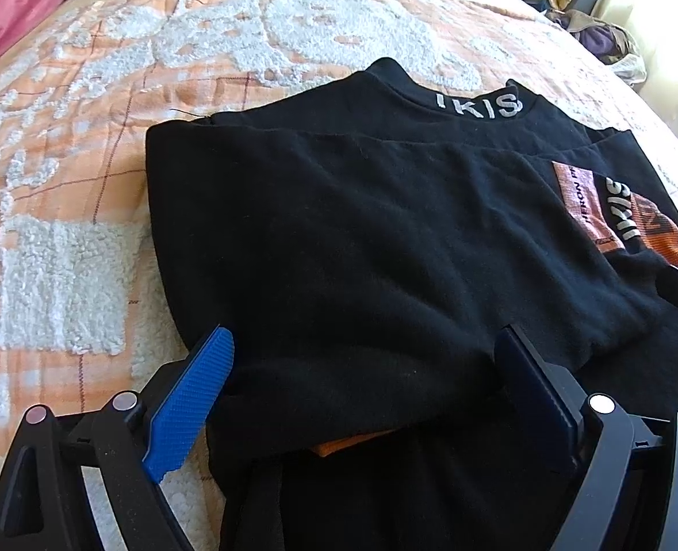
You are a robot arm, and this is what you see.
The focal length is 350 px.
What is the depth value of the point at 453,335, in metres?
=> Around 0.112 meters.
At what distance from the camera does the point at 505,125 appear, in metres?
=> Around 0.214 meters.
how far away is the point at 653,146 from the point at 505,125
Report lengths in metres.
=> Around 0.313 meters.
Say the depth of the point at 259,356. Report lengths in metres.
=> Around 0.110 meters.
